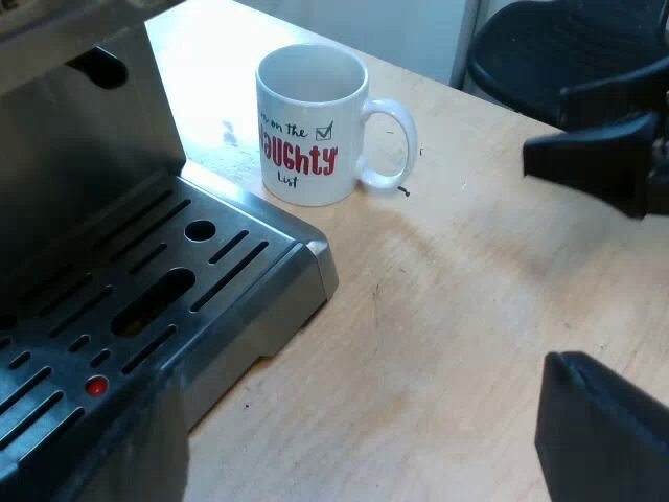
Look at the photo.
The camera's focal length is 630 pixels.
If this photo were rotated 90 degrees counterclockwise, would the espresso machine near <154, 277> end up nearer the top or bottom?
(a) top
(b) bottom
b
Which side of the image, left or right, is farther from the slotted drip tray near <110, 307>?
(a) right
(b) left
a
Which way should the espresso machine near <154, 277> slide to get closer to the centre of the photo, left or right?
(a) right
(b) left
a
